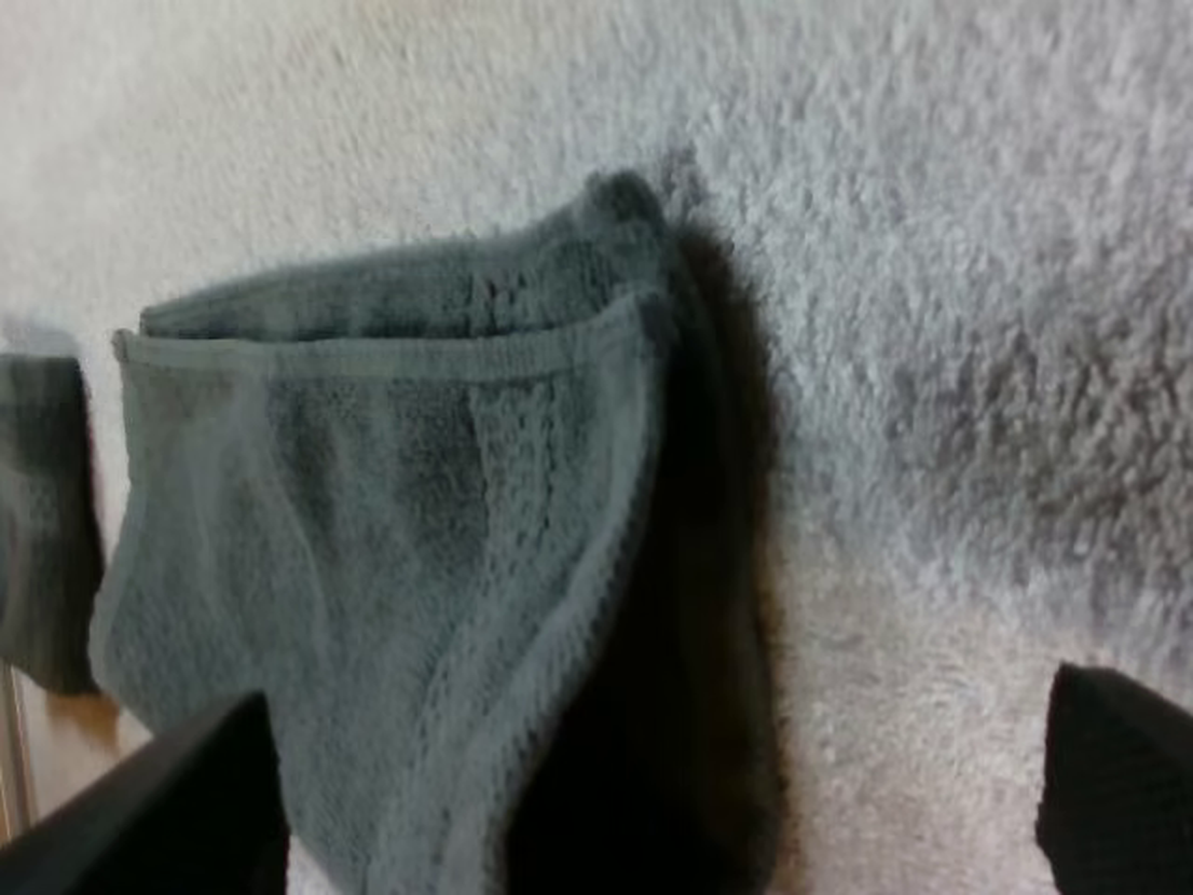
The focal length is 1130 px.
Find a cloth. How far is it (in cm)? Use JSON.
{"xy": [51, 564], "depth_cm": 45.8}
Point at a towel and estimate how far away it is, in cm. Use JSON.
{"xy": [399, 483], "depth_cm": 24.9}
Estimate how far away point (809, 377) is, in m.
0.18
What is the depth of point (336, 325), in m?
0.27
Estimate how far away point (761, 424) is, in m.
0.19
